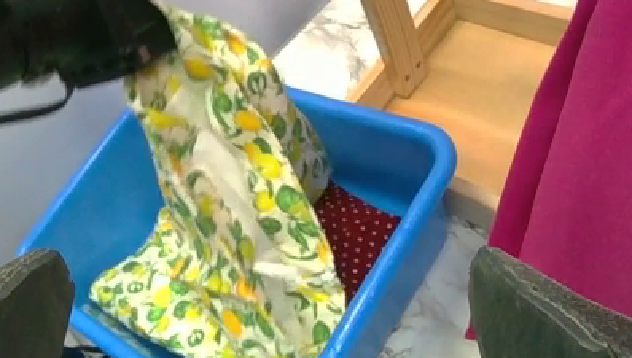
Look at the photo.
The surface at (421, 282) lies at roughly 66 cm from the camera.
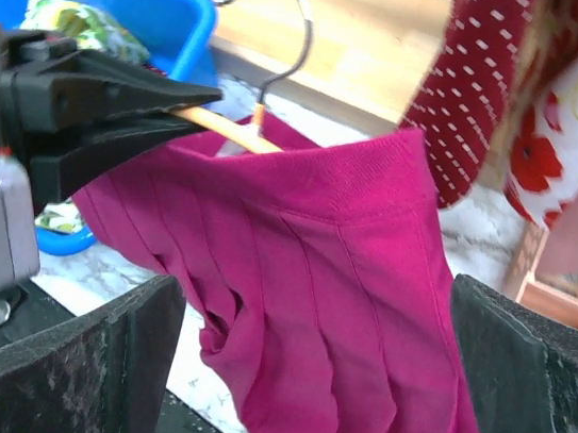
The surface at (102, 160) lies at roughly 22 cm from the camera.
